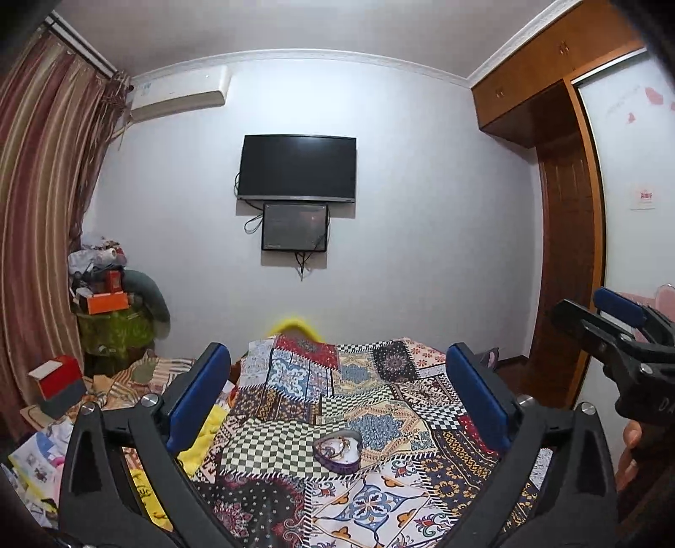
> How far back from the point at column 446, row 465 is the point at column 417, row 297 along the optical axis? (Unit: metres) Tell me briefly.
The point at column 417, row 297 is 1.4 m farther back.
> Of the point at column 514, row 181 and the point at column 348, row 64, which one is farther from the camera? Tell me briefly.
The point at column 514, row 181, it's more distant.
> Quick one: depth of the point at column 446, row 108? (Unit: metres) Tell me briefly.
I'd say 1.7 m.
